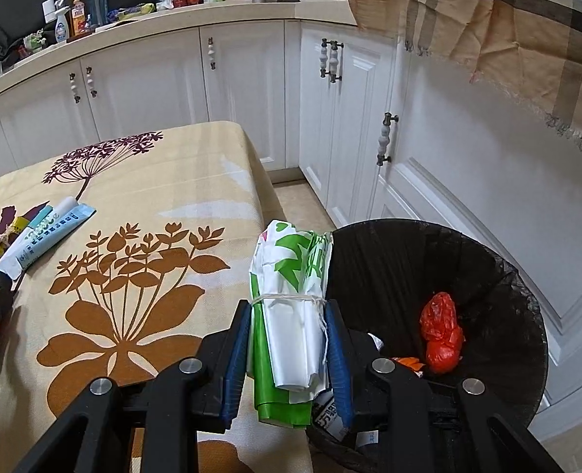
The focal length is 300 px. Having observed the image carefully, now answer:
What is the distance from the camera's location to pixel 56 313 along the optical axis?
14.9 cm

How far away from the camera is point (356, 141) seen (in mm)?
721

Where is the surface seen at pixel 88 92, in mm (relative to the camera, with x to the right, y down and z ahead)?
(-715, -507, 792)

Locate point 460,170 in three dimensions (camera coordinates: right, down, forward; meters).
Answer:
(0.264, -0.102, 0.407)

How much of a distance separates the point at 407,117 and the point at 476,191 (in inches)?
8.07

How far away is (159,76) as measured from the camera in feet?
2.818

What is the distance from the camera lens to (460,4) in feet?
0.767

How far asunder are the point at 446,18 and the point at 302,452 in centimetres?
44.5

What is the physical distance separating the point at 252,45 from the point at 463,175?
84.2 cm

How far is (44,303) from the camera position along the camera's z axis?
0.154m

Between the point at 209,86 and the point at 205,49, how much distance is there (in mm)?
143

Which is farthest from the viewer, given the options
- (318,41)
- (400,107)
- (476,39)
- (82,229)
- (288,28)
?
(288,28)

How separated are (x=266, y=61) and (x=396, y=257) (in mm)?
909

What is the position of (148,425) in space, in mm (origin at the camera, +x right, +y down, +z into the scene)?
(-33, 44, 54)

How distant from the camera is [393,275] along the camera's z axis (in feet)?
1.096

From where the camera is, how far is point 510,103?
27.9cm

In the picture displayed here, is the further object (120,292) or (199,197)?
(199,197)

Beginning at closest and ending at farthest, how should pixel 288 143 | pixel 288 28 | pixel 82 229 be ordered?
pixel 82 229 → pixel 288 28 → pixel 288 143

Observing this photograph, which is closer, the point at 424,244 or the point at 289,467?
the point at 289,467

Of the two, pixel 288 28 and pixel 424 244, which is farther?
pixel 288 28

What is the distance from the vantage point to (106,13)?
0.952m

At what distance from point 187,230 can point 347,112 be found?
65.1 centimetres

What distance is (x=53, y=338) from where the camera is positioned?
13.6cm
